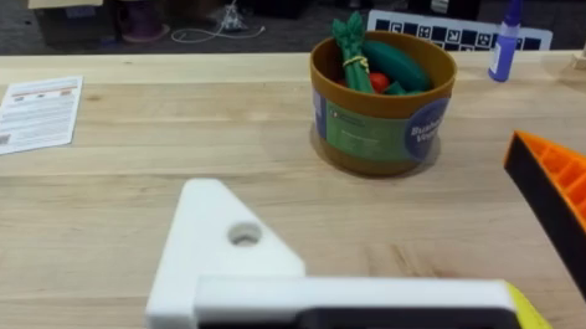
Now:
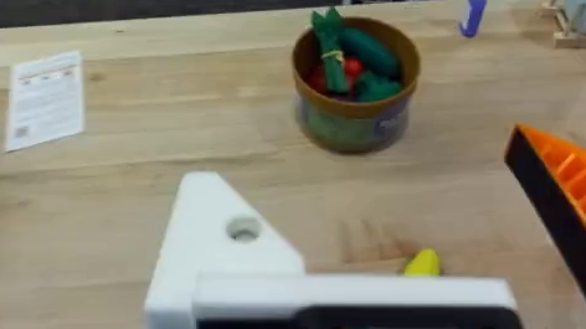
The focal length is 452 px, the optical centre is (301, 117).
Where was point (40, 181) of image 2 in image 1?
[5, 188]
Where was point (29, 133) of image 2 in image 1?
[8, 142]
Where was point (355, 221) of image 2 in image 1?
[383, 244]
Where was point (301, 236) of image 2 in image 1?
[313, 257]
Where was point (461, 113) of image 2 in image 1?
[501, 145]
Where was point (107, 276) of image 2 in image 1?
[59, 291]
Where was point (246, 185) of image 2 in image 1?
[249, 201]
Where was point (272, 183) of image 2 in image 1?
[280, 200]
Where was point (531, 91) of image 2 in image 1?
[579, 129]
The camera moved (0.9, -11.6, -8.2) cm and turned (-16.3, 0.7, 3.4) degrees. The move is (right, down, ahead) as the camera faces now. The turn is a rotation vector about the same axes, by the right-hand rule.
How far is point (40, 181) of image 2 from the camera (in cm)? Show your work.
In image 1: (5, 188)
Lens distortion: small
With the camera's turn undone = (5, 188) rotated by (16.3, -0.7, -3.4) degrees = (1, 76)
Disparity in y = 76 − 181 = -105 px
Pixels from centre = 76 − 117 = -41 px
Depth = (focal length × move down − pixels from centre × move ahead) / disparity = (452 × (-11.6) − (-41) × (-8.2)) / (-105) = (-5243.2 − 336.2) / (-105) = -5579.4 / (-105) = 53.1 cm
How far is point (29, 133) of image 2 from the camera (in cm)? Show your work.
In image 1: (8, 142)
Lens distortion: small
With the camera's turn undone = (8, 142) rotated by (16.3, -0.7, -3.4) degrees = (-8, 30)
Disparity in y = 30 − 133 = -103 px
Pixels from centre = 30 − 117 = -87 px
Depth = (focal length × move down − pixels from centre × move ahead) / disparity = (452 × (-11.6) − (-87) × (-8.2)) / (-103) = (-5243.2 − 713.4) / (-103) = -5956.6 / (-103) = 57.8 cm
